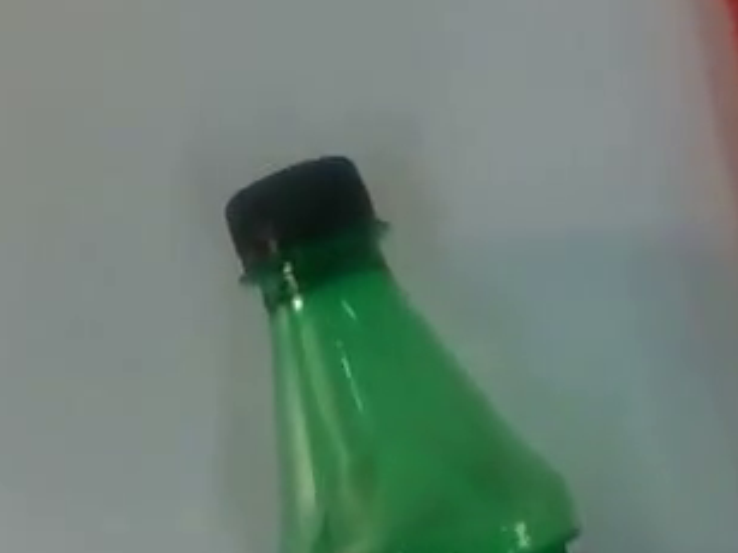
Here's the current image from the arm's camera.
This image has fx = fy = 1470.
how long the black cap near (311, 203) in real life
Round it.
Approx. 3 cm

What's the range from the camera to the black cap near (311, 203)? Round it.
Approx. 28 cm

